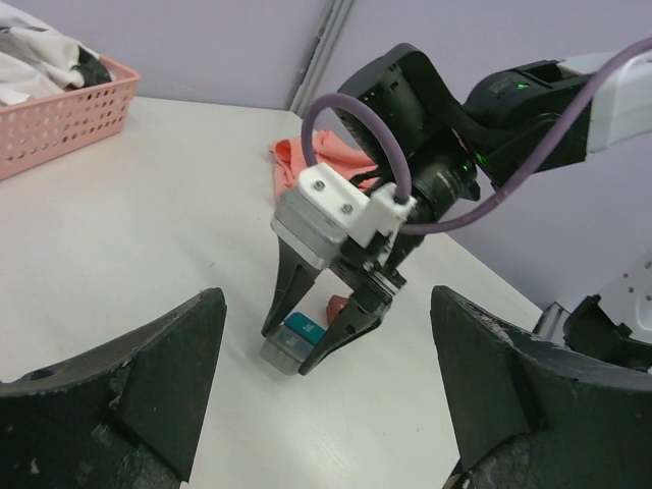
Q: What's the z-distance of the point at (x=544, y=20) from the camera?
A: 671 millimeters
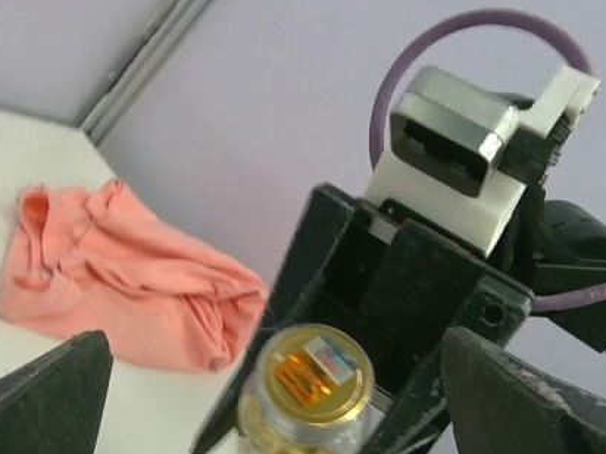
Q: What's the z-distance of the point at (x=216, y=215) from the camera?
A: 873 millimeters
